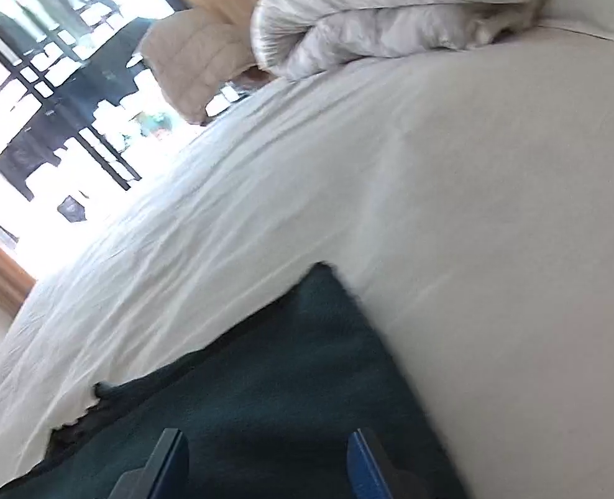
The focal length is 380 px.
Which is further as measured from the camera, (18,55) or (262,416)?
(18,55)

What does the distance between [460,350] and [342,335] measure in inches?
2.54

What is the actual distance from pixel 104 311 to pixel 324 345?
1.327 feet

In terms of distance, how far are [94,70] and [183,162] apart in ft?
6.955

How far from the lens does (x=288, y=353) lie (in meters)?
0.214

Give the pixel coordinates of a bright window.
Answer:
(48, 112)

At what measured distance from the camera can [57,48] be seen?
6.887ft

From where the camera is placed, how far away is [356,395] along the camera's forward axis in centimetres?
17.0

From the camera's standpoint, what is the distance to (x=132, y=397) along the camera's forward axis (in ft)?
0.853

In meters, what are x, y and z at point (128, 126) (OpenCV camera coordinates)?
(-1.414, -1.090, 2.811)

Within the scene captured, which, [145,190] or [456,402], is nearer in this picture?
[456,402]

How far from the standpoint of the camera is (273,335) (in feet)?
0.761

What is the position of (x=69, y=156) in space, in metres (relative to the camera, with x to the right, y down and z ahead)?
(-1.954, -0.904, 2.754)

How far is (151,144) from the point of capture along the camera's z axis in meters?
2.937

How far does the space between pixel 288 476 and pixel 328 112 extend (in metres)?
0.567

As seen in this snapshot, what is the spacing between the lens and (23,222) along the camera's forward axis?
2.687 meters

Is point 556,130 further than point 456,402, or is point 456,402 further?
point 556,130

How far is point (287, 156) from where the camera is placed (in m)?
0.527
